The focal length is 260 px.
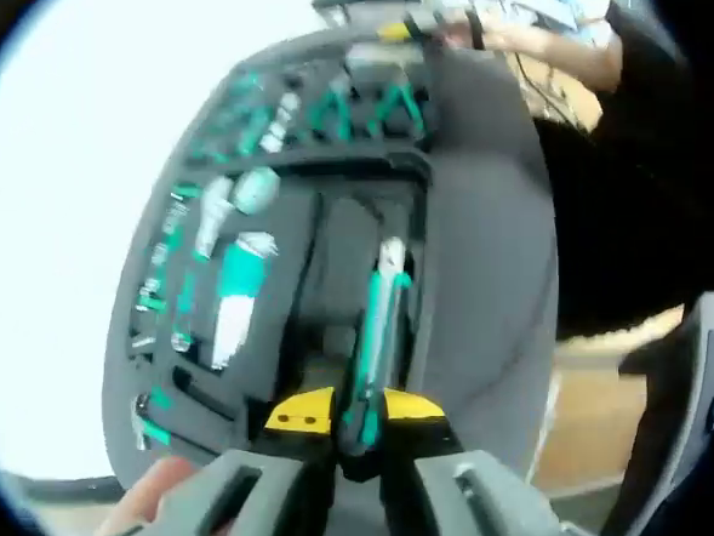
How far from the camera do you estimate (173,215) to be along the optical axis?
287 mm

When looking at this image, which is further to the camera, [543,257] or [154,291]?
[154,291]

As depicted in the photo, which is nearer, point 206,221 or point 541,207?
point 541,207

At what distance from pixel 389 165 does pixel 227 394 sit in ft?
0.84

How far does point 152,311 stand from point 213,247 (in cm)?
13.5

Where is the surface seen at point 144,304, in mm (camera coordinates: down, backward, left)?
(48, -255, 285)

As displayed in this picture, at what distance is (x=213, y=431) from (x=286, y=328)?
172 millimetres

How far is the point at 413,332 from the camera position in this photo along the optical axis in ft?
0.56

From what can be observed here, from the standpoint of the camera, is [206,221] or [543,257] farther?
[206,221]

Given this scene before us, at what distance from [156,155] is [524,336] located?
2.319ft

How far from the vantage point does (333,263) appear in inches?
7.86

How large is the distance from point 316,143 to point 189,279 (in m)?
0.20

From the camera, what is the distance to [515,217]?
0.695ft

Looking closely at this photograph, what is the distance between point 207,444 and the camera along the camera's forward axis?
0.21 m

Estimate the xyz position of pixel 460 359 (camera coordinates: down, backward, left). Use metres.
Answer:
(0.075, -0.190, -0.085)

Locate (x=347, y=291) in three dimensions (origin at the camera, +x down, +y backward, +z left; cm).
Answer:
(1.8, -19.1, 0.7)

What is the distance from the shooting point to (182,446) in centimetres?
21.1

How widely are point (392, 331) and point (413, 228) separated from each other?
9.5cm

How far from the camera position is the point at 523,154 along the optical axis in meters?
0.23

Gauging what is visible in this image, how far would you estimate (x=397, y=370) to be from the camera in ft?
0.54

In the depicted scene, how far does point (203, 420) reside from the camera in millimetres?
220
